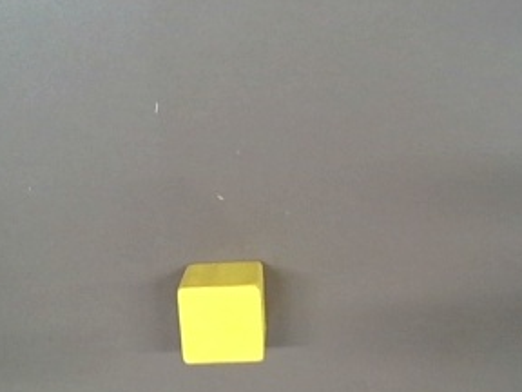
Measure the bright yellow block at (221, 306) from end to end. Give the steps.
Actual span ≈ 6.2 cm
Edges: (220, 264), (223, 362)
Span in the image = √((223 - 220)² + (362 - 264)²) = 98 px
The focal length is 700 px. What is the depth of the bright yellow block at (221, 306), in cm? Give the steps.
Distance = focal length × actual span / span in the image = 700 × 6.2 / 98 = 44.3 cm
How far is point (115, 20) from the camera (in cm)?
41.2
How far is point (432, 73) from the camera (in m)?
0.41
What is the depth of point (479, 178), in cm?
43.2
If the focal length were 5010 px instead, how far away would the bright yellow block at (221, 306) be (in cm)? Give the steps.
Distance = focal length × actual span / span in the image = 5010 × 6.2 / 98 = 317.0 cm
